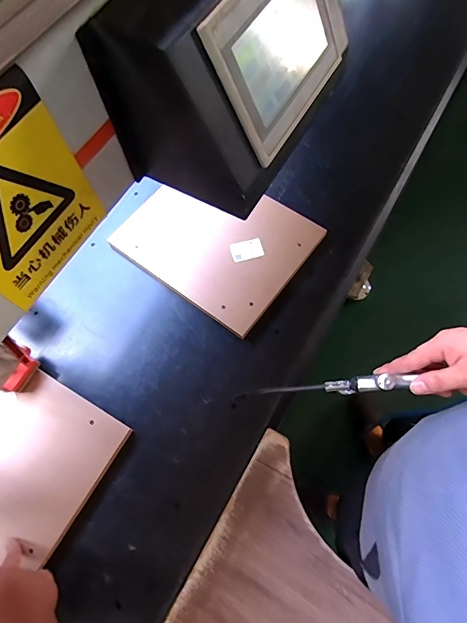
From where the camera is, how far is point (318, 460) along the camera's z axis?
50.09 inches

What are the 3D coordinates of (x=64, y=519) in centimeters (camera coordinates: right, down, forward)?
(-26.2, 32.2, 61.0)

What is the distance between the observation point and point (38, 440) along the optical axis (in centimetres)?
65.5

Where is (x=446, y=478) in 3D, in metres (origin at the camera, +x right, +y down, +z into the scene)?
(0.181, 0.142, 0.335)

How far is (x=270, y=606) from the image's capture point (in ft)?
1.856

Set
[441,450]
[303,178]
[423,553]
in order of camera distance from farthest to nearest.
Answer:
[303,178]
[441,450]
[423,553]

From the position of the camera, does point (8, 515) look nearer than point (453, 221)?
Yes

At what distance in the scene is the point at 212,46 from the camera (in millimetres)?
352

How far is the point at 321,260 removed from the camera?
78.0 centimetres

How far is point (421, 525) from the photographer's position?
329 mm

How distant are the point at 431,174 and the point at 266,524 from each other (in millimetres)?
1837

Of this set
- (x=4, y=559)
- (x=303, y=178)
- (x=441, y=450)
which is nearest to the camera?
(x=441, y=450)

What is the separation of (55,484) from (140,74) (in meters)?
0.592

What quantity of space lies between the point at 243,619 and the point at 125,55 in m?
0.708

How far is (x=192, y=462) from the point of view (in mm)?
649

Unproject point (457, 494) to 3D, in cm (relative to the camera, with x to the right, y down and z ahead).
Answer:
(17.7, 14.5, 31.2)

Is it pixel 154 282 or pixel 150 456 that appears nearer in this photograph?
pixel 150 456

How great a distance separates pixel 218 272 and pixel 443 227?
151.8 cm

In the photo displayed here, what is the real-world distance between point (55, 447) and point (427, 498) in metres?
0.556

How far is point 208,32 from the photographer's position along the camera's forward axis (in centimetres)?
34.4

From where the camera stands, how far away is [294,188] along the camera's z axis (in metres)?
0.859

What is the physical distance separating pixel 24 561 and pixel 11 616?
0.128 m

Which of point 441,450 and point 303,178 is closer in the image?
point 441,450
